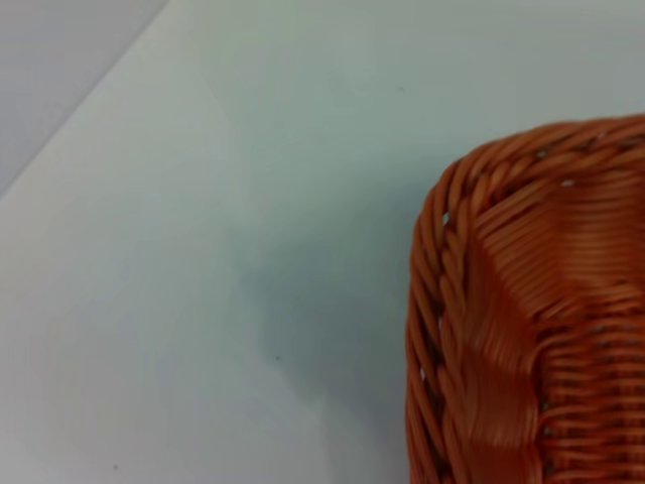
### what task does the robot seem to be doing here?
It's not clear from this one frame, but the camera is looking down over the edge of an empty-looking basket, so it may involve putting something in or taking something out.

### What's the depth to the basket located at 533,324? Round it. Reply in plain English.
The camera's distance to the basket located at 533,324 comes out to 24 cm.

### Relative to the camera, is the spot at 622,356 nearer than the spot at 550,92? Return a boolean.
True

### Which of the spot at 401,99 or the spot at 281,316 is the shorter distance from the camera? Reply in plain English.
Of the spot at 281,316 and the spot at 401,99, the one nearer the lens is the spot at 281,316.

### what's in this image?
A woven wicker-style basket sits at the right edge on a pale, smooth surface, with its shadow falling to the left.

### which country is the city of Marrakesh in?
Marrakesh is in Morocco.

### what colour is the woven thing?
reddish orange-brown

